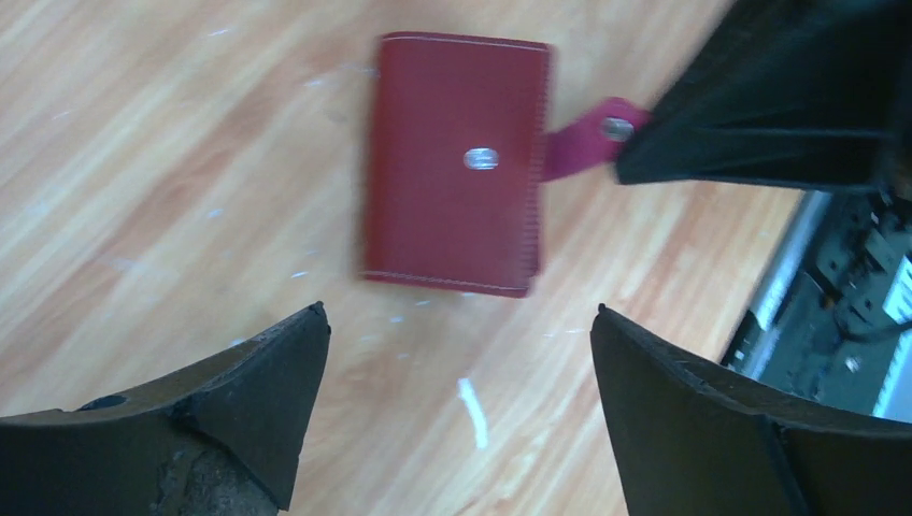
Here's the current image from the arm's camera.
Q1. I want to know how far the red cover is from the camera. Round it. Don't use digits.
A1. Eighteen centimetres.

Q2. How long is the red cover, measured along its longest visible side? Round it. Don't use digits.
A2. Ten centimetres.

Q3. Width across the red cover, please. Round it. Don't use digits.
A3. Seven centimetres.

